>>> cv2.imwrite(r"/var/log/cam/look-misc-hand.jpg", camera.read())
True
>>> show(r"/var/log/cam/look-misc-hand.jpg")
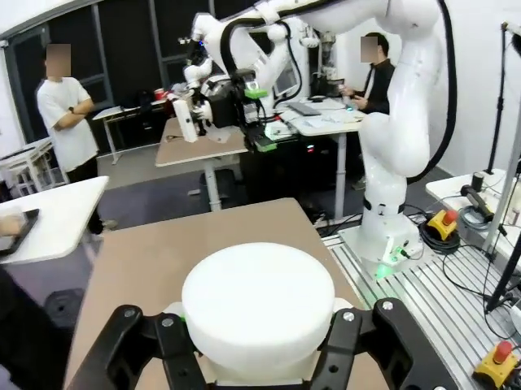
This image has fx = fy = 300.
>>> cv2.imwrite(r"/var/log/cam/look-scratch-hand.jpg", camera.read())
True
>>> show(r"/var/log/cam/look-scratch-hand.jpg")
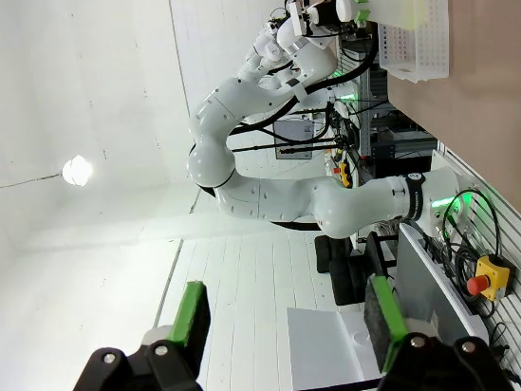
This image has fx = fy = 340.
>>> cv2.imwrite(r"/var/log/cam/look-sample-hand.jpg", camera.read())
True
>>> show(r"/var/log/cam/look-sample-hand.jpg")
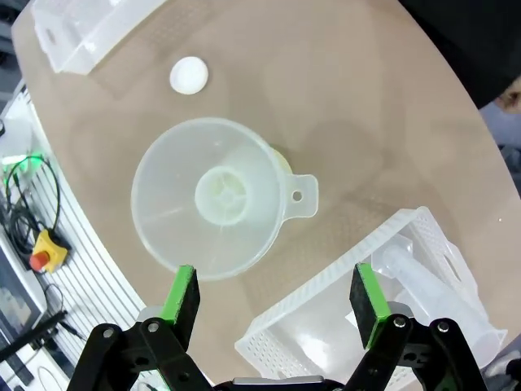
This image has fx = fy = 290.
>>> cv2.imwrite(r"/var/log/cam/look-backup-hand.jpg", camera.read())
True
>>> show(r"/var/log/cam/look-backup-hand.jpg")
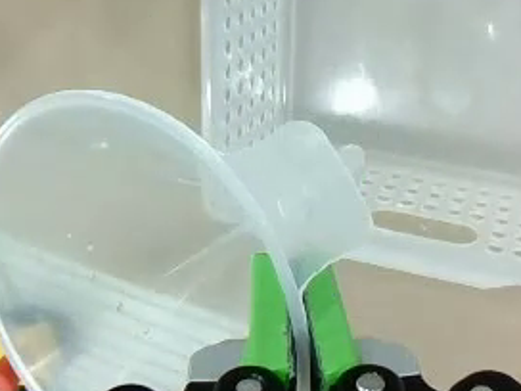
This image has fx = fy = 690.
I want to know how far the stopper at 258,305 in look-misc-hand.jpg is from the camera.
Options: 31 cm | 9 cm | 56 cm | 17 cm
9 cm
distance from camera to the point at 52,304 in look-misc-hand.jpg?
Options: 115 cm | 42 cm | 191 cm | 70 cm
115 cm
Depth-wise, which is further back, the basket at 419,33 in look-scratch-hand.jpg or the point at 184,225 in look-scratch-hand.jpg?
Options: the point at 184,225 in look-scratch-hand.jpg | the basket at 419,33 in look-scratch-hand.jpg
the point at 184,225 in look-scratch-hand.jpg
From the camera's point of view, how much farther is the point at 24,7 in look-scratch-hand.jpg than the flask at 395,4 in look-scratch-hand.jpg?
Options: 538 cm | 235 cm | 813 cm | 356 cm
235 cm
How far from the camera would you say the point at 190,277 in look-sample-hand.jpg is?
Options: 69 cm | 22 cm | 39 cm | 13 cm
13 cm
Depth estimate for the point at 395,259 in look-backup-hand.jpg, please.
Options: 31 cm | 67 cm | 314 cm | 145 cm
31 cm
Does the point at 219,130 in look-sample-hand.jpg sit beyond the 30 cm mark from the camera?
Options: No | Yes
No
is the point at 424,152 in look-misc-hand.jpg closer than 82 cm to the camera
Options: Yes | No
Yes
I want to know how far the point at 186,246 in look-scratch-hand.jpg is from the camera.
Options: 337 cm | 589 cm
337 cm
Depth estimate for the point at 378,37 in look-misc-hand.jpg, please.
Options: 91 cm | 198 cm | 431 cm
198 cm
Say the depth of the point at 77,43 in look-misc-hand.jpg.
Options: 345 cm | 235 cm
345 cm
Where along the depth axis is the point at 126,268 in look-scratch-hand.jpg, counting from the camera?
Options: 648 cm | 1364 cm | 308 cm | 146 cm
308 cm
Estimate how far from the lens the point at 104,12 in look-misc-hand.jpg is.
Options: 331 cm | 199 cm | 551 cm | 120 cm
331 cm
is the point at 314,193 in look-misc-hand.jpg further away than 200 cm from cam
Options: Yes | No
Yes
